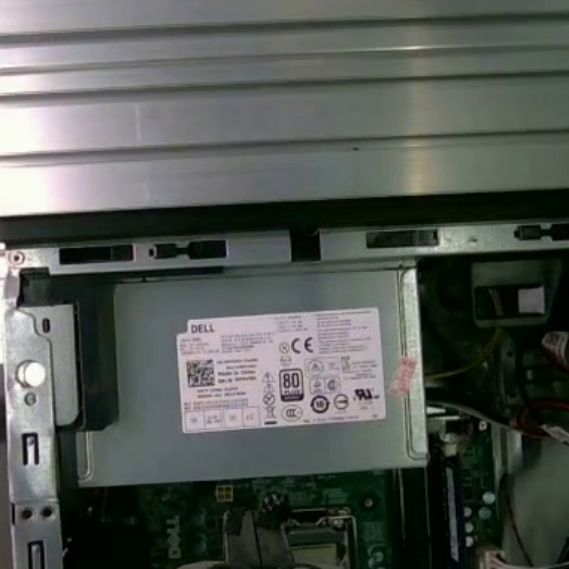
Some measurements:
Compare the depth of the green motherboard near (188,527) and the power supply near (248,384); which is closer to the camera?
1) the green motherboard
2) the power supply
2)
How long would the power supply near (248,384) be if I held it up to a ruler?
1) 4.3 inches
2) 2.0 inches
1)
Let's figure out how wide the power supply near (248,384) is.
1) 3.0 inches
2) 5.3 inches
1)
